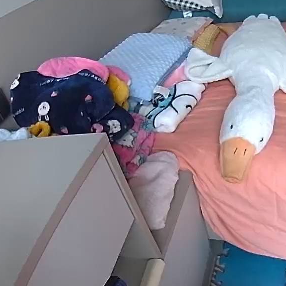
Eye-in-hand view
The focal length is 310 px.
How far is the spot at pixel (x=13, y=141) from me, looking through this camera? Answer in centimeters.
54.7 centimeters
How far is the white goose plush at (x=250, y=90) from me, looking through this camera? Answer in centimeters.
81.1 centimeters
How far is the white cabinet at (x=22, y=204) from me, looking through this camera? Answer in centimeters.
38.2 centimeters
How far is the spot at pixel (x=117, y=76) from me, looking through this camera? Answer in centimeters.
82.4 centimeters
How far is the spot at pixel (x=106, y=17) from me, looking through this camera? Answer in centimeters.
128.3 centimeters
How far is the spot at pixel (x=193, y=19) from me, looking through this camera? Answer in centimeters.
159.0 centimeters
